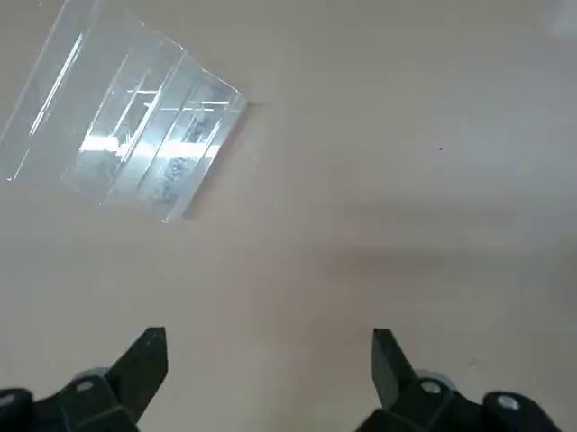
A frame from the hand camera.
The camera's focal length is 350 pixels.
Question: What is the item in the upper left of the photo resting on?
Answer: It is resting on a smooth, pale beige surface.

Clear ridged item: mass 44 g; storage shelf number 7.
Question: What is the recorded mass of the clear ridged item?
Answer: 44 g

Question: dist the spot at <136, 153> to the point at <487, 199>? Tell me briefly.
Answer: That's roughly 61 centimeters.

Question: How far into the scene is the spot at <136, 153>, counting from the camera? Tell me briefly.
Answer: Maybe 60 centimeters.

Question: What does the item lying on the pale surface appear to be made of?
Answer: Clear, transparent plastic

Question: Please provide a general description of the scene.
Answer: The photo looks onto a smooth, pale beige surface with soft reflections. A transparent, ridged object lies in the upper left and catches bright light. Two black gripper fingers extend into view from the bottom edge.

